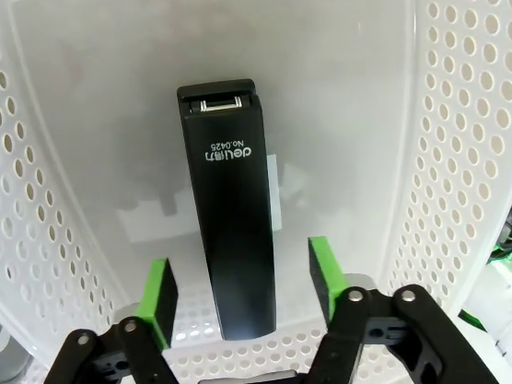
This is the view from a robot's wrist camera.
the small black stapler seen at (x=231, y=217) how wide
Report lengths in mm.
31

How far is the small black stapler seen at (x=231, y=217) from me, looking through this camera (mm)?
140

